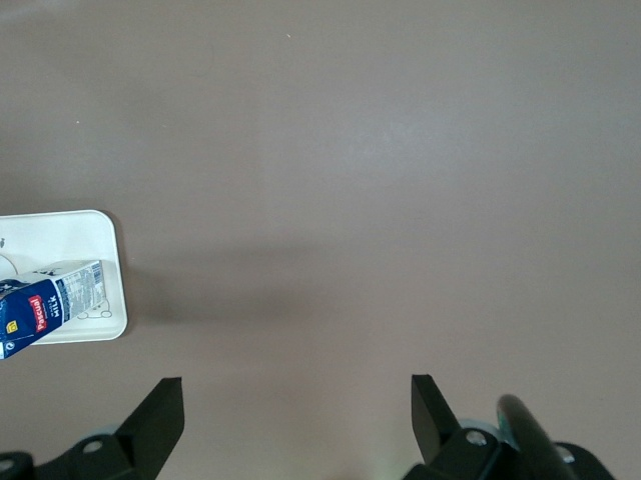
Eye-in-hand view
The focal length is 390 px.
Going straight from the point at (471, 239) to the milk at (51, 305) covers 0.619 meters.
Between the milk at (51, 305) and the point at (382, 301), the lens is nearest to the milk at (51, 305).
The distance between the lens and the point at (290, 256) is 0.635 meters.
The range from the camera to the point at (134, 358) is 0.663 meters.
The point at (592, 423) is at a depth of 0.669 meters.
The camera sees the point at (335, 354) at a depth of 0.657 meters.
